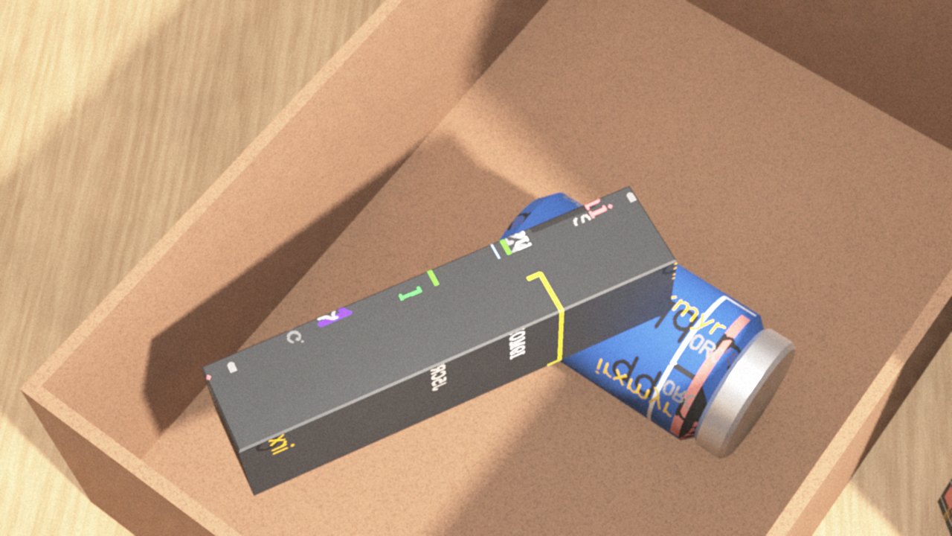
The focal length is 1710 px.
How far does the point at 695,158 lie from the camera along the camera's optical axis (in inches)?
32.18

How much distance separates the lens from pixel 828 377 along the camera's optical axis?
76.2 centimetres

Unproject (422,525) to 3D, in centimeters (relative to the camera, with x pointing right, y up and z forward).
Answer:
(-2.3, -11.0, 73.4)

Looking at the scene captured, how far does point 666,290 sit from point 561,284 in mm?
49

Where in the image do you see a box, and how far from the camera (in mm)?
(440, 339), 656 mm

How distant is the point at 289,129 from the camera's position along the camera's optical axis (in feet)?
2.29

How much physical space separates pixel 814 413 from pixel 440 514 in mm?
170

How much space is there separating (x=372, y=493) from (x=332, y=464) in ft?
0.07

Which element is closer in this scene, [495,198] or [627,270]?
[627,270]

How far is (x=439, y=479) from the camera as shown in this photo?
0.74m

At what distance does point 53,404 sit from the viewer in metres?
0.64

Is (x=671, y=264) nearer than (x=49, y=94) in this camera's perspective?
Yes

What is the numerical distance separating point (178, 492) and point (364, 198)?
223mm

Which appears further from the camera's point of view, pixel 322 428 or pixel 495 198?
pixel 495 198

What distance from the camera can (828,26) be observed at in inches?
31.67

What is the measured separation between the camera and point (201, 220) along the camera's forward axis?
2.219ft

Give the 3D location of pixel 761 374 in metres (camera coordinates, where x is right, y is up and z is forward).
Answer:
(0.116, -0.043, 0.697)

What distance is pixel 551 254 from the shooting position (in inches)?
26.55
